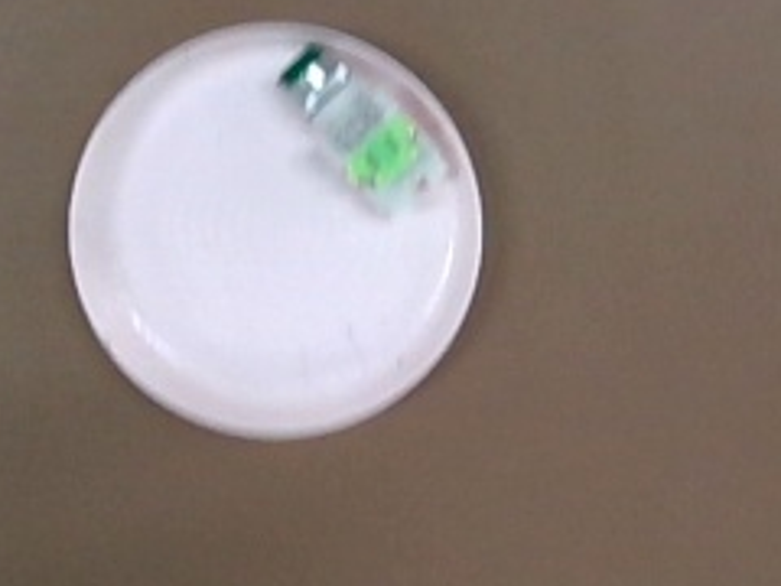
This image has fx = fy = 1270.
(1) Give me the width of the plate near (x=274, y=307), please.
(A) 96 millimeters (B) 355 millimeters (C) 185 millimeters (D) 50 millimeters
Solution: C
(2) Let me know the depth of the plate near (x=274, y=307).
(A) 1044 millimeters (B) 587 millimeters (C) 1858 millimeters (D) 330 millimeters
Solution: B
